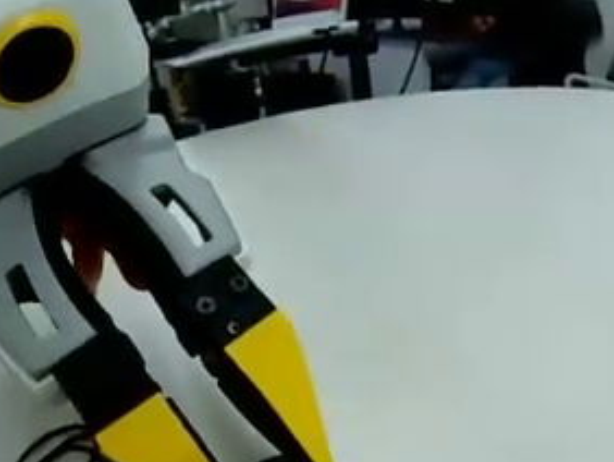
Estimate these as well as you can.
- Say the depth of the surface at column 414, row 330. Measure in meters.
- about 0.200 m
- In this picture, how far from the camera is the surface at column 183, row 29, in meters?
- about 3.304 m
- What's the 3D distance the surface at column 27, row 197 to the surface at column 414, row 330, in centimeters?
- about 16.4 cm
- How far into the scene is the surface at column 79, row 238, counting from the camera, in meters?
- about 0.155 m
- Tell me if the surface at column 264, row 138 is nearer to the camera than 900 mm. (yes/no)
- yes
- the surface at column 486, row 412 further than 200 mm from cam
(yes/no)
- no
